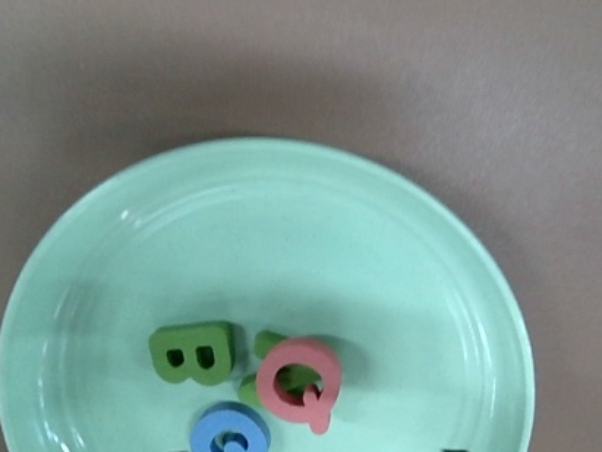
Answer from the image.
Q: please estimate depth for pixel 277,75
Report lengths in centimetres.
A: 21.0 centimetres
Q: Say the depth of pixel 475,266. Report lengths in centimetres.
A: 19.8 centimetres
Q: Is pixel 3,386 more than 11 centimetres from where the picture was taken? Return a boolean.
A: true
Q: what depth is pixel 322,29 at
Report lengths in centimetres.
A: 20.6 centimetres
